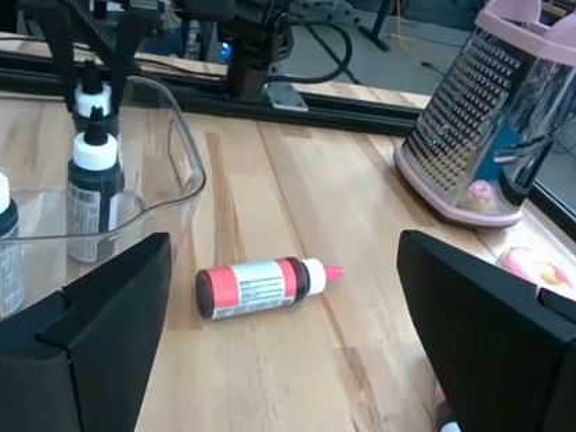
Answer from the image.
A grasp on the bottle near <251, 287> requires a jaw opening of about 3 cm.
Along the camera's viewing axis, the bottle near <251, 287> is 31 cm out.
